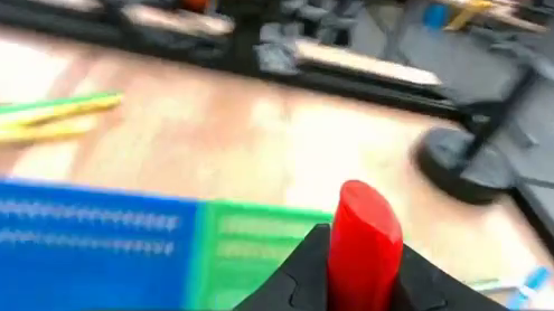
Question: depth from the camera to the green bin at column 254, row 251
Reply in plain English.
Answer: Seen from the camera, the green bin at column 254, row 251 lies at a depth of 279 mm.

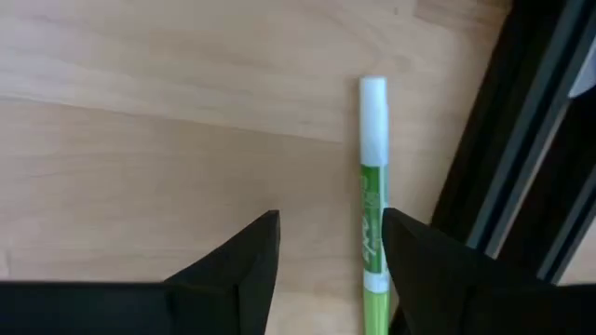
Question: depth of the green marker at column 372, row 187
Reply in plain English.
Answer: Seen from the camera, the green marker at column 372, row 187 lies at a depth of 123 mm.

